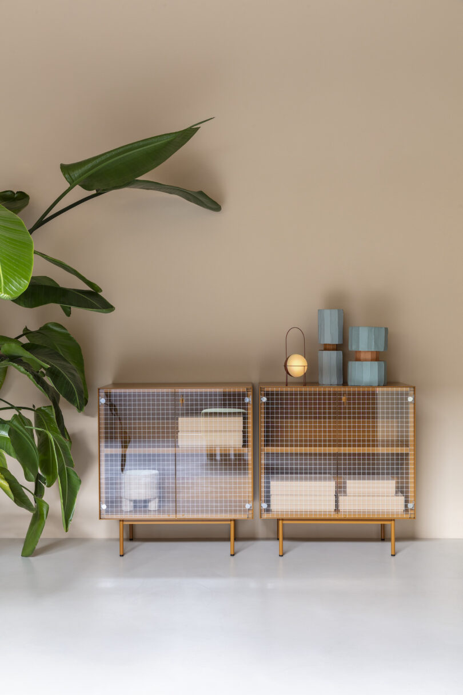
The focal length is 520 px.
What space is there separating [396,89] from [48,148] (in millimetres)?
2067

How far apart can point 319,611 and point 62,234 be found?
2415 mm

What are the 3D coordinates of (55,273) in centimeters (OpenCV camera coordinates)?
(-104, -44, 306)

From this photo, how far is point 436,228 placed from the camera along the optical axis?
302cm

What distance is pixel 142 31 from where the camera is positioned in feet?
9.89

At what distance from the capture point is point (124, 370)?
3.07m

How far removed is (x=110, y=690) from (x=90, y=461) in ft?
5.04

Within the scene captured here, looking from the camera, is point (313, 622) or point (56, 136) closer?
point (313, 622)

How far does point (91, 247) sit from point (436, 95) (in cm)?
220

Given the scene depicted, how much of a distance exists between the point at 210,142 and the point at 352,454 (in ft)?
6.37

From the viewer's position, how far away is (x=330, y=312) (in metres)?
2.83

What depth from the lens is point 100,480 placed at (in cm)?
269

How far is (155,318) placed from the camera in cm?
307

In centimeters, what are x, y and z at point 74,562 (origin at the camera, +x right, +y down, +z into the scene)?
(-81, 111, 268)

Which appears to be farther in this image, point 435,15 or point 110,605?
point 435,15

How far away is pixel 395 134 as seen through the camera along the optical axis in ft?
9.88

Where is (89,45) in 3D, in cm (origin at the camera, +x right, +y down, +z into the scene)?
(-83, -176, 302)

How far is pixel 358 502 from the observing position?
106 inches

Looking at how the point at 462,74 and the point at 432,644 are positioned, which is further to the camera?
the point at 462,74

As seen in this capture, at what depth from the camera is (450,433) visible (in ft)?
9.93

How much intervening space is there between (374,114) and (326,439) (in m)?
1.89
